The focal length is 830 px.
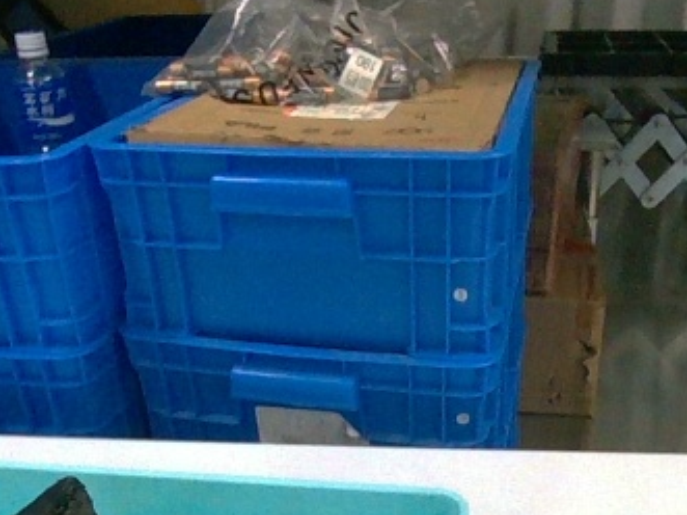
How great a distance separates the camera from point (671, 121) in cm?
139.2

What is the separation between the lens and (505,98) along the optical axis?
767 mm

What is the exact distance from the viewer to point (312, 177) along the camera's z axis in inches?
23.53

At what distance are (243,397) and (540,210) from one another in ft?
1.551

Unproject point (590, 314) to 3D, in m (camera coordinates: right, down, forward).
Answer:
(0.303, 0.071, 1.013)

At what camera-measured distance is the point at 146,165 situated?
629 millimetres

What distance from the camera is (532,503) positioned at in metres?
0.532

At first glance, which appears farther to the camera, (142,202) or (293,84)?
(293,84)

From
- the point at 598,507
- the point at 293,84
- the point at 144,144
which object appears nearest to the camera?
the point at 598,507

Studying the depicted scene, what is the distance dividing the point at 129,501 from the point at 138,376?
1.066ft

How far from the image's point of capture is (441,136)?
2.180 feet

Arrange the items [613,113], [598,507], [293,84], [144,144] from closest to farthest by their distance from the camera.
[598,507] → [144,144] → [293,84] → [613,113]

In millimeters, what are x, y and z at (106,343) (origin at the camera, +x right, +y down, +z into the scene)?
(-194, 72, 682)

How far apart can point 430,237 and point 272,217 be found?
0.383ft

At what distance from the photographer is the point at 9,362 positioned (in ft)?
2.196

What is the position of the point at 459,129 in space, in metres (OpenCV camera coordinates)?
(0.092, -0.100, 0.674)

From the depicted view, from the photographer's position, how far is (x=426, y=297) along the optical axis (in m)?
0.613

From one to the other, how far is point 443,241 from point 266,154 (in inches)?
5.45

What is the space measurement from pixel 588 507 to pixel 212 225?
1.103ft

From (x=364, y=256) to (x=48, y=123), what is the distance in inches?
19.25

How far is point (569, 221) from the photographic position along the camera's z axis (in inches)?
44.18

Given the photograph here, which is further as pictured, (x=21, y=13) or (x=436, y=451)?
(x=21, y=13)

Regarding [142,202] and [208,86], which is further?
[208,86]
